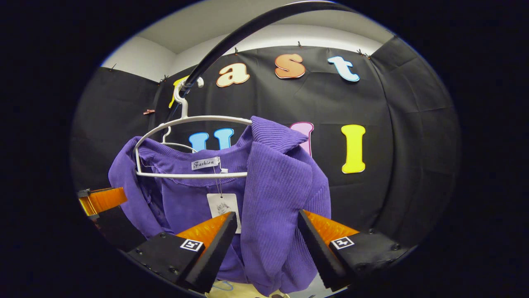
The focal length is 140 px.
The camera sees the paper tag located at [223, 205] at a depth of 7.4 in.
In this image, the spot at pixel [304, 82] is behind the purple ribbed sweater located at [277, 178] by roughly 19.9 in.
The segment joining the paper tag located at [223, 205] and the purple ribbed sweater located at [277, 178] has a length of 4.4 in.
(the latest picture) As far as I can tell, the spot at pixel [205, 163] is 7.8 in from the camera.
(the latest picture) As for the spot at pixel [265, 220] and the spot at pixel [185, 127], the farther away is the spot at pixel [185, 127].
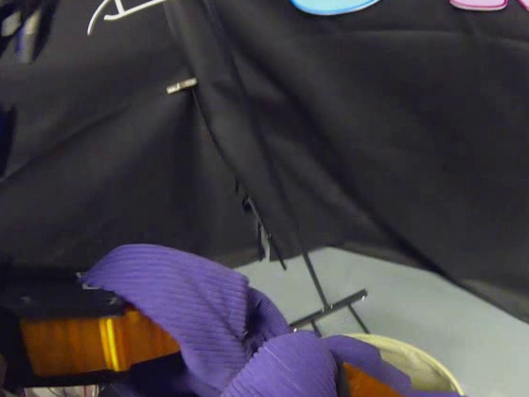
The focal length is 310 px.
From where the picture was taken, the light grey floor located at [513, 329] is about 21.4 in away.
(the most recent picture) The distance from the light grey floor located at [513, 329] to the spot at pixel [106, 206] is 59.3 in.
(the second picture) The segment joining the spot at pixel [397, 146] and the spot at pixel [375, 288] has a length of 21.8 in.
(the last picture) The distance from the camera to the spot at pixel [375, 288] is 36.8 in.
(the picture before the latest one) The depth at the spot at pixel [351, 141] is 22.8 in.
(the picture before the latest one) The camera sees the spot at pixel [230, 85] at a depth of 28.4 in.
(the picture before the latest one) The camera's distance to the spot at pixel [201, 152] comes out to 8.4 in.
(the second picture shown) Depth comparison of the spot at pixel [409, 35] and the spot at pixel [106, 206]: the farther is the spot at pixel [106, 206].
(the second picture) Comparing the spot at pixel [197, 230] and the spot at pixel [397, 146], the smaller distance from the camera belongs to the spot at pixel [397, 146].
